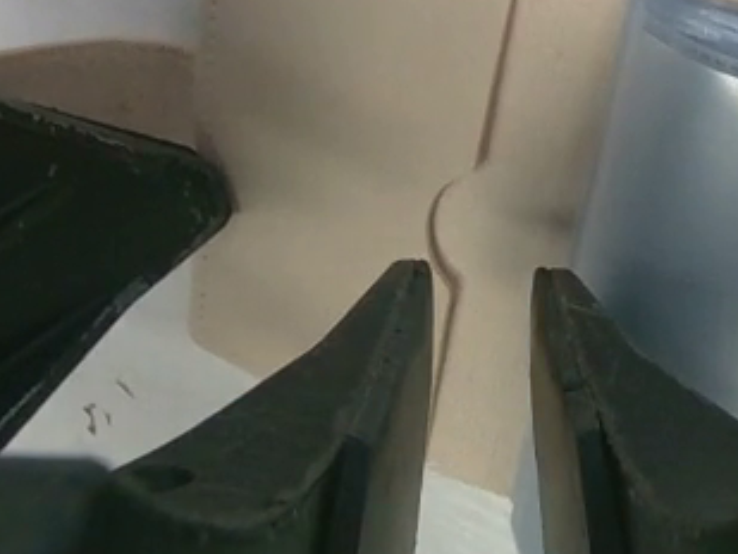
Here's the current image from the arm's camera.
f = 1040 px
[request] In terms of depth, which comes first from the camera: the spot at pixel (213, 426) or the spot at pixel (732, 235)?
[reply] spot at pixel (213, 426)
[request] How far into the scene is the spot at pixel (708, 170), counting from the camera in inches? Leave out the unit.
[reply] 5.5
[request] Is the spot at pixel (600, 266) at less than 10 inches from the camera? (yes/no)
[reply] Yes.
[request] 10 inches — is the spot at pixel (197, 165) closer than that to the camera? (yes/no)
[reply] Yes.
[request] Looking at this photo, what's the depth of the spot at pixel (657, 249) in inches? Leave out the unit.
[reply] 5.9
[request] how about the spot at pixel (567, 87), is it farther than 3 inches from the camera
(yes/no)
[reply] Yes.
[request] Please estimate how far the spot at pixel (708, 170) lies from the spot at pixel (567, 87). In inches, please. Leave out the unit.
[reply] 1.1
